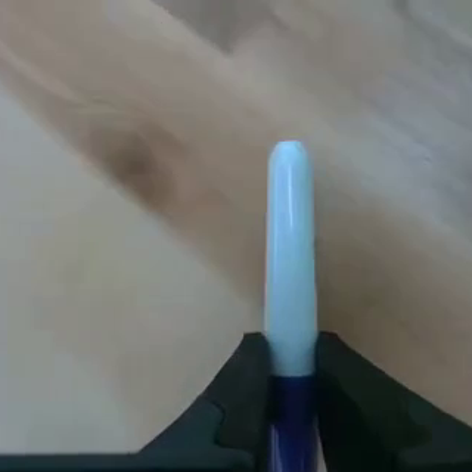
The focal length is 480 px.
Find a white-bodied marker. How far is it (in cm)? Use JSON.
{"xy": [286, 252], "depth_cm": 10.3}
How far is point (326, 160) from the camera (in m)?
0.12
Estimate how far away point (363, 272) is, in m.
0.12
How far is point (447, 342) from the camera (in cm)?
11.2
